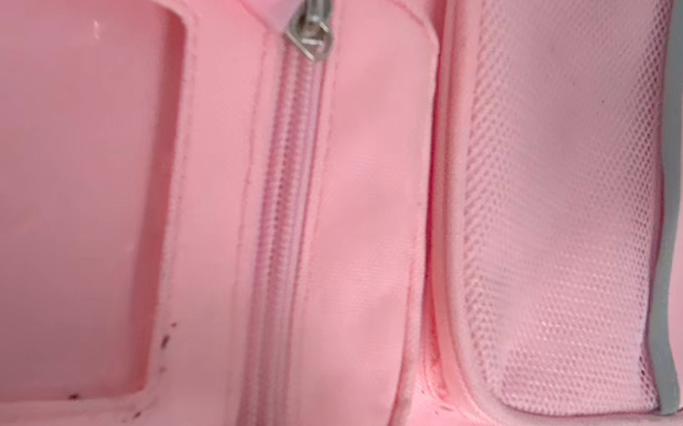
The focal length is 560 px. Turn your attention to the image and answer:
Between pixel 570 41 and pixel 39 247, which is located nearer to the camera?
pixel 39 247

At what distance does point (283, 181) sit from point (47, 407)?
56 millimetres

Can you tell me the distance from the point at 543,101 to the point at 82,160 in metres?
0.111

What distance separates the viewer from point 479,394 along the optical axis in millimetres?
138

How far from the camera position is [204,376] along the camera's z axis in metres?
0.105

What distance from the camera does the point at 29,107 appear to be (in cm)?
8.7

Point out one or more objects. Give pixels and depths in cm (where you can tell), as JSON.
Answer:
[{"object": "mesh pocket", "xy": [554, 101]}, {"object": "grey reflective strip", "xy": [673, 138], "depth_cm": 18.1}]

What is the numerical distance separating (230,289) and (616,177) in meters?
0.119

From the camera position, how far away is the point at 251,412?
110mm

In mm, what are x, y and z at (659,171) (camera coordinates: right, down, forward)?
(95, -11, 181)

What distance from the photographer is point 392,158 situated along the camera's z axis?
122 millimetres

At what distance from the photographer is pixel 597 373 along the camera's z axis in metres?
0.165

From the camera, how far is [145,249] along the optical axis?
0.098m

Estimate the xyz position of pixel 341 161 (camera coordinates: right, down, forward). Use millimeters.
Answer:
(0, -9, 114)

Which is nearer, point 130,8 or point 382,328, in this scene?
point 130,8

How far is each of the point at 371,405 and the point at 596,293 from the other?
0.077m

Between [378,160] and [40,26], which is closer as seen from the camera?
[40,26]

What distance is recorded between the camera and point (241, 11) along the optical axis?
0.334 ft
